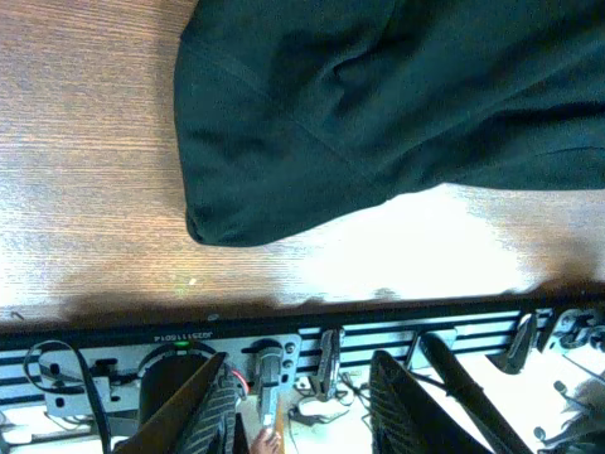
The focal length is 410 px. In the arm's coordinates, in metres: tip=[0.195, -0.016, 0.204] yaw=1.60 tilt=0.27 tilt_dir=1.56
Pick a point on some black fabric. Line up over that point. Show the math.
Black fabric: pixel (356, 101)
Where the gripper would land: (222, 143)
Offset right in the image ≈ 0.095 m
Offset up in the image ≈ 0.023 m
Image right, in the arm's axes = (cos(yaw), sin(yaw)) = (cos(1.60), sin(1.60)) = (-0.029, 1.000)
Image up, in the arm's axes = (-sin(yaw), cos(yaw)) = (-1.000, -0.029)
Move = offset right * image right + offset up * image up = 0.095 * (-0.029, 1.000) + 0.023 * (-1.000, -0.029) = (-0.026, 0.094) m
Goal = tip + move = (0.195, -0.016) + (-0.026, 0.094) = (0.169, 0.078) m
Distance to move = sqrt((-0.026)^2 + 0.094^2) = 0.098 m
Lined up already (within 0.02 m)? 0.098 >= 0.02, so no
